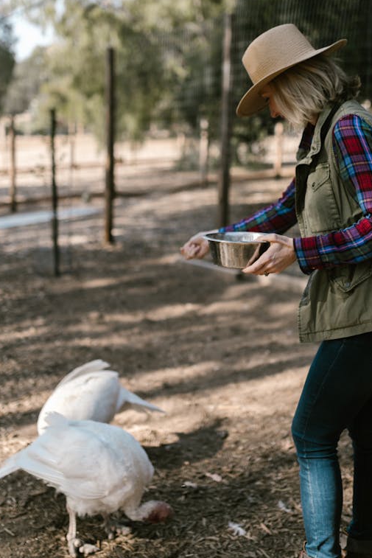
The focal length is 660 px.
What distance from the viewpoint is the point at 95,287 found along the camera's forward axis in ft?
20.7

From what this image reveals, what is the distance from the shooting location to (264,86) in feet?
6.46

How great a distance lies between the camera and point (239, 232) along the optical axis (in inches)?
91.9

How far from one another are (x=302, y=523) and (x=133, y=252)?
5.19 m

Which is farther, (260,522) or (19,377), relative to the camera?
(19,377)

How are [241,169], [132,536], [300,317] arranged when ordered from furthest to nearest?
[241,169]
[132,536]
[300,317]

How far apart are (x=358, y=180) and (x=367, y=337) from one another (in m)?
0.44

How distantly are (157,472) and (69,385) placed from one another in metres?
0.58

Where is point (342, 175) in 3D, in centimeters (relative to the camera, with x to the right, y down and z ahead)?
(43, -29, 182)

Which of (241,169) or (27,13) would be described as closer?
(241,169)

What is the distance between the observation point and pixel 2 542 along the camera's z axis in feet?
8.67

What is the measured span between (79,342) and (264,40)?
3.41 metres

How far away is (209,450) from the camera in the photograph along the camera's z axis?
3386 millimetres

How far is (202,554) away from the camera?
8.41 ft

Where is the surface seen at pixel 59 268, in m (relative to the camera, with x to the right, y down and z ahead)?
(-1.31, -0.11, 6.79)

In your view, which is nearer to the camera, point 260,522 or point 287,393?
point 260,522

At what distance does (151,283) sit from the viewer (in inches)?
254

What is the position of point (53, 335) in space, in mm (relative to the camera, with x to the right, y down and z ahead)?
(-1016, 426, 5078)

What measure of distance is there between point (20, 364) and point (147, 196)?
8797 mm

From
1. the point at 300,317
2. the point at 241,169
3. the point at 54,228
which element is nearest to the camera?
the point at 300,317

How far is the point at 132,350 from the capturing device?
482 centimetres

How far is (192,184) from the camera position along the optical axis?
14097mm

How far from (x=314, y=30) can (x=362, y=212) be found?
20.1 ft
